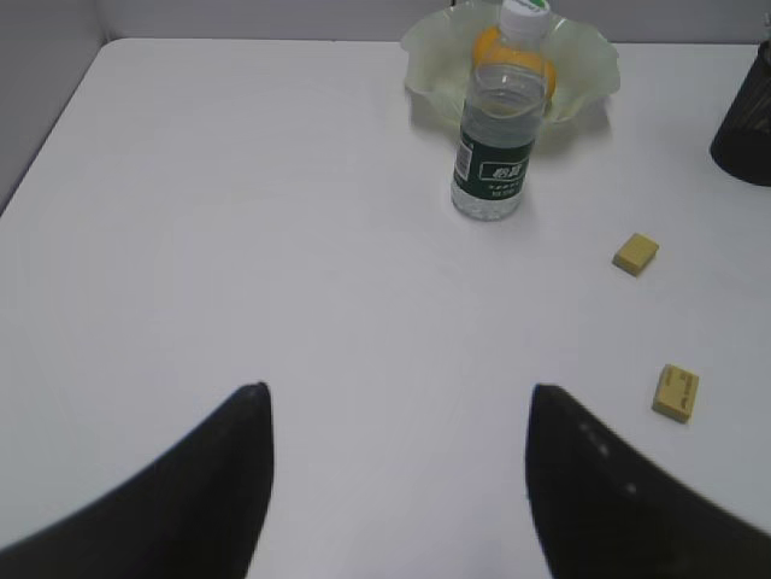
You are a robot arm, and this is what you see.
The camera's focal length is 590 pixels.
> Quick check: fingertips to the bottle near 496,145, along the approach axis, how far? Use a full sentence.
In the pointing direction, the distance still to close between the jaws and the bottle near 496,145 is 34.4cm.
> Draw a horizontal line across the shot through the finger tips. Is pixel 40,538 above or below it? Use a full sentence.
Pixel 40,538 appears below the finger tips in the shot.
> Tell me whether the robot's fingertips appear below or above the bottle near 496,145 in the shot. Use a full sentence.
In the shot, the robot's fingertips are below the bottle near 496,145.
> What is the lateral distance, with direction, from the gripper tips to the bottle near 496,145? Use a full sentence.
Relative to the jaws, the side-to-side position of the bottle near 496,145 is 7.8cm to the right.
